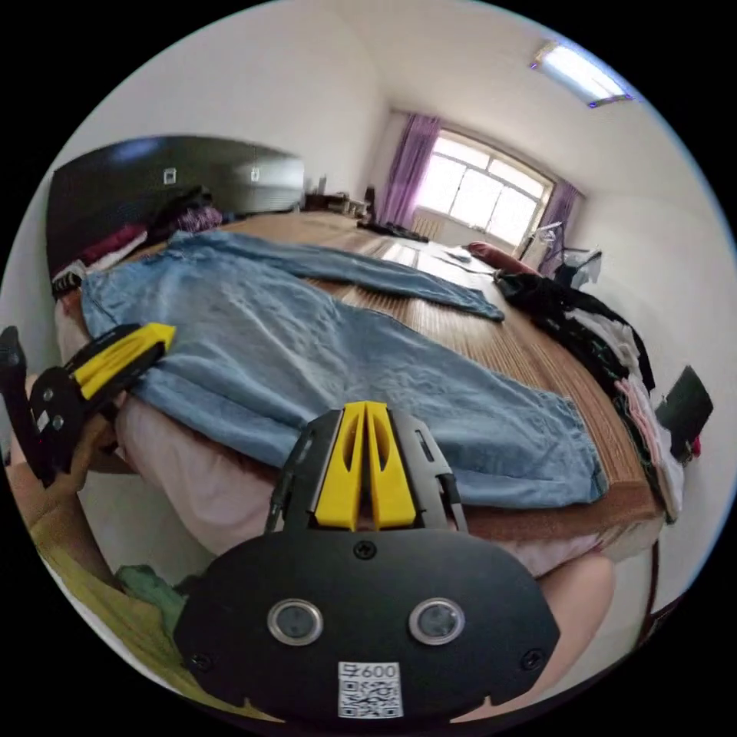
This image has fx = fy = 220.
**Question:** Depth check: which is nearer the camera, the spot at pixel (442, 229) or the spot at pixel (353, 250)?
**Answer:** spot at pixel (353, 250)

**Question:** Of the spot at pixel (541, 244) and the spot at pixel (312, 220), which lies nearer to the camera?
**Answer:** spot at pixel (312, 220)

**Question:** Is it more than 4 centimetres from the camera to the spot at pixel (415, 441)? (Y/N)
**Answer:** Y

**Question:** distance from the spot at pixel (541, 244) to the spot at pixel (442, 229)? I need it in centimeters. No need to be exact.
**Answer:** 189

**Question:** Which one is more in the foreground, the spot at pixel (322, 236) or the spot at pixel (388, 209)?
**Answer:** spot at pixel (322, 236)

